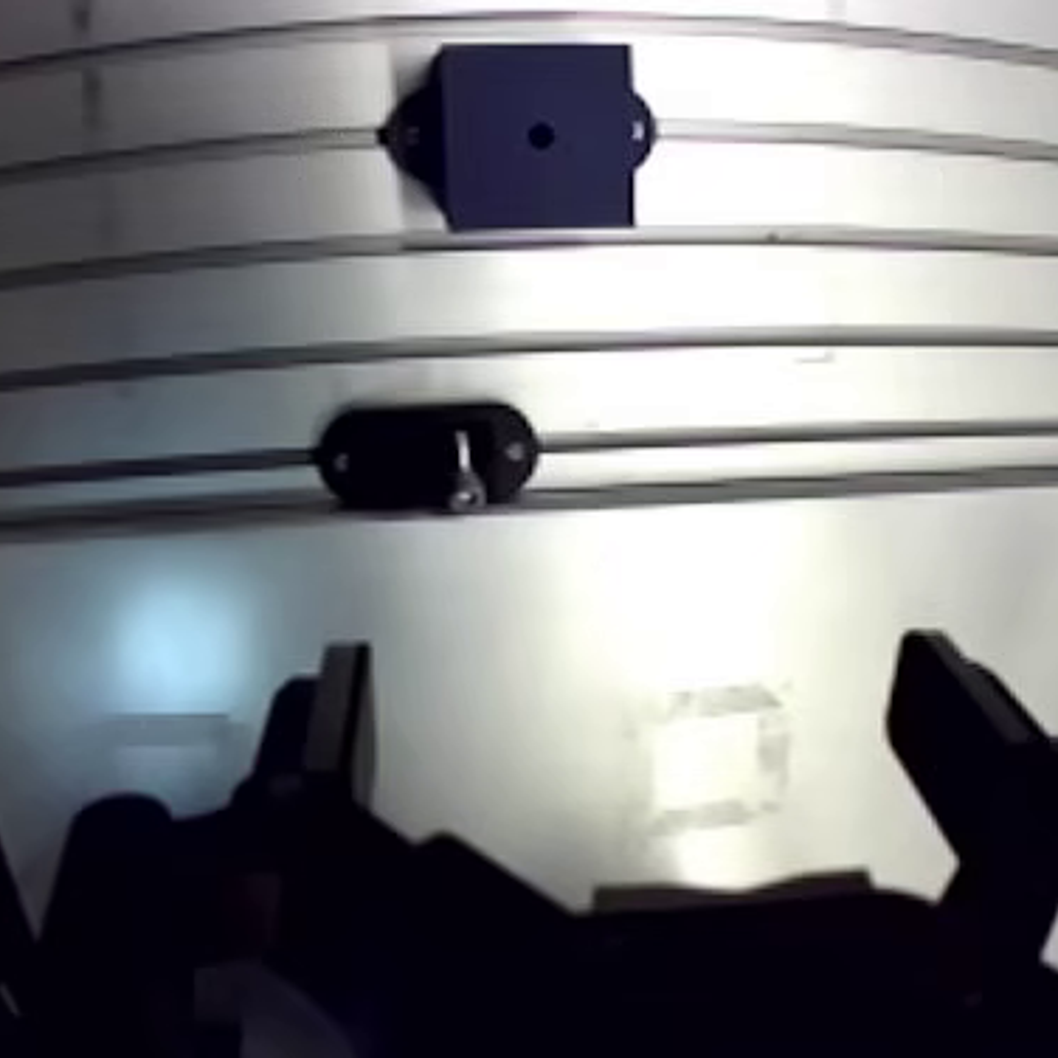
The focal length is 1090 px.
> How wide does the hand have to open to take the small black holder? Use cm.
It measures about 5.0 cm.
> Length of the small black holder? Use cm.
10.9 cm, roughly.
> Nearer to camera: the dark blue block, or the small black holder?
The dark blue block is in front.
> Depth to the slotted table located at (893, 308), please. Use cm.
The depth is 49.8 cm.
